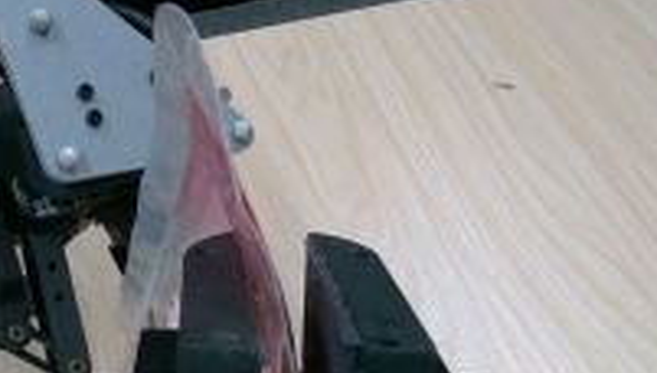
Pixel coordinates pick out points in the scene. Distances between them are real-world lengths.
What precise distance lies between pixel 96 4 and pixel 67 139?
1.47 inches

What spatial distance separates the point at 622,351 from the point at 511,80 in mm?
210

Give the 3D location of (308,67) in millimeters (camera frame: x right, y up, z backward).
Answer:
(-16, 85, -523)

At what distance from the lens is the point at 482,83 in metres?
0.525

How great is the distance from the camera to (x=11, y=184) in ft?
0.696

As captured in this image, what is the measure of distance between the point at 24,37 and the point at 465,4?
455 mm

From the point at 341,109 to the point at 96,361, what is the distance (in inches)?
9.39

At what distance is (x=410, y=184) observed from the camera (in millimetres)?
458

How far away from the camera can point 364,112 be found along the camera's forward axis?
49.7 cm

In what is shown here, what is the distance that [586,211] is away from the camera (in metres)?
0.455

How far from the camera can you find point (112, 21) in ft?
0.622

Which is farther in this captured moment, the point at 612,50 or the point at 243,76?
the point at 612,50

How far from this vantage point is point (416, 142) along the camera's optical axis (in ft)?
1.583

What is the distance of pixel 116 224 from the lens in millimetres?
240

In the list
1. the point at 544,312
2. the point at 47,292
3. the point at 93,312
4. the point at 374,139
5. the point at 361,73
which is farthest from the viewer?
the point at 361,73

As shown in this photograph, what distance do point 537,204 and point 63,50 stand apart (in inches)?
13.38

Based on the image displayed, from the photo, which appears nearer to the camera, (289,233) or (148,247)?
(148,247)

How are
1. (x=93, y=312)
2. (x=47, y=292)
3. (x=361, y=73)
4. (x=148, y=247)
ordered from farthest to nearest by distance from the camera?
(x=361, y=73)
(x=93, y=312)
(x=47, y=292)
(x=148, y=247)

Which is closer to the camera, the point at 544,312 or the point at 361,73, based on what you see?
the point at 544,312

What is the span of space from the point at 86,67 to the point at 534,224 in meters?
0.325

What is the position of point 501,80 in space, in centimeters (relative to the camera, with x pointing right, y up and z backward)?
(11.7, 7.3, -52.8)

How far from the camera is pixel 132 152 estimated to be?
0.190 m

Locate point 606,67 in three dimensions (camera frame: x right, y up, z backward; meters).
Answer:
(0.192, 0.082, -0.545)
